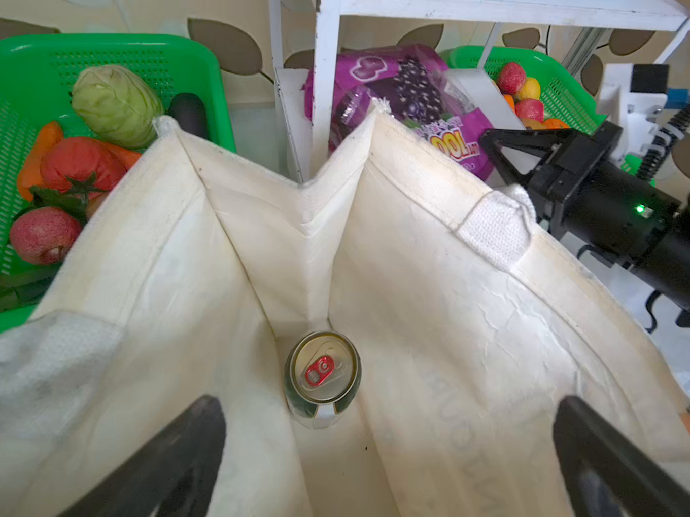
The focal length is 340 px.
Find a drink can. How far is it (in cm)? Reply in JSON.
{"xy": [322, 367], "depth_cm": 27.7}
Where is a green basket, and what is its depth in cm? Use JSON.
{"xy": [11, 84], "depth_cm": 41.3}
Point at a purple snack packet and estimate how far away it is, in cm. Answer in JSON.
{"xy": [397, 74], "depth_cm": 32.0}
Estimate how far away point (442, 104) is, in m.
0.317
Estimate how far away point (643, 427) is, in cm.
18.3
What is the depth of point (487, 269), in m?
0.209
